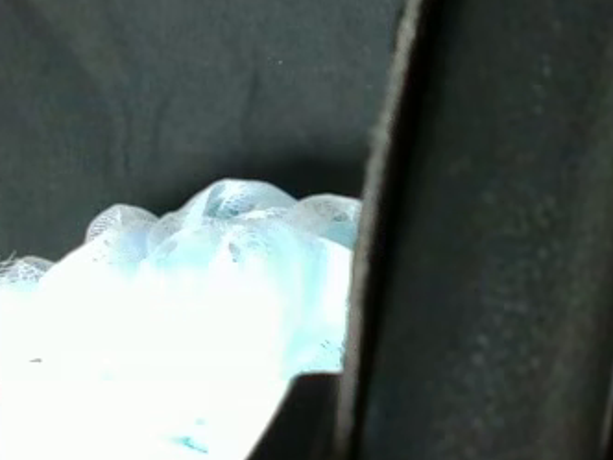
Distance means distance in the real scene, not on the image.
direct distance the spot at (488, 379)–the spot at (19, 124) ... 31 cm
measured depth of the spot at (167, 135) ... 35 cm
the spot at (558, 8) z distance from camera ... 8 cm
sensor-to-spot at (488, 379) distance ... 8 cm
closest to lens, the spot at (501, 342) or the spot at (189, 28) ... the spot at (501, 342)
